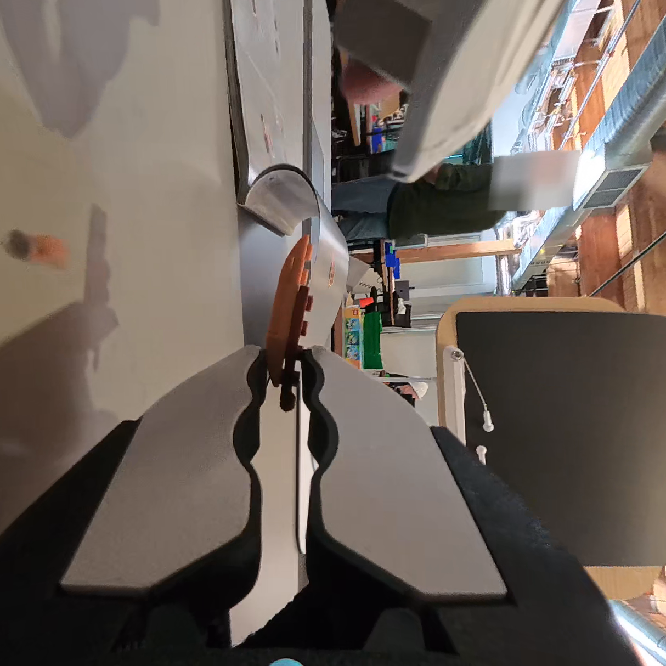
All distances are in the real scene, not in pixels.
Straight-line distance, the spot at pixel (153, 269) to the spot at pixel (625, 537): 22.5 inches.
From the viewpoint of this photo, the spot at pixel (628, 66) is 194.9 inches away.
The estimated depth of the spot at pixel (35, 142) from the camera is 5.0 inches.
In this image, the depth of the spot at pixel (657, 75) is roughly 133.2 inches.
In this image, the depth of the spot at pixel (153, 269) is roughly 7.3 inches.
